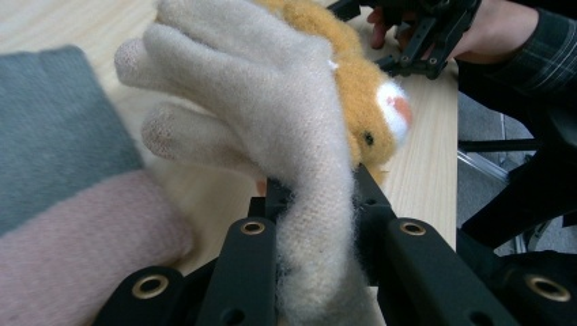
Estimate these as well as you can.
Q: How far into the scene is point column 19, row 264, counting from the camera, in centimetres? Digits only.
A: 11.8
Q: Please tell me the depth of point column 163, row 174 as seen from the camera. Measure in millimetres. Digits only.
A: 177
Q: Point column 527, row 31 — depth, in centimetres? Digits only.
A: 28.1
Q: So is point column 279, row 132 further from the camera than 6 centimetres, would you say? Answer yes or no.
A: yes
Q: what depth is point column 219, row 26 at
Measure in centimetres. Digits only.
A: 10.1
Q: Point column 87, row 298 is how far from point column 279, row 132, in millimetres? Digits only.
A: 105
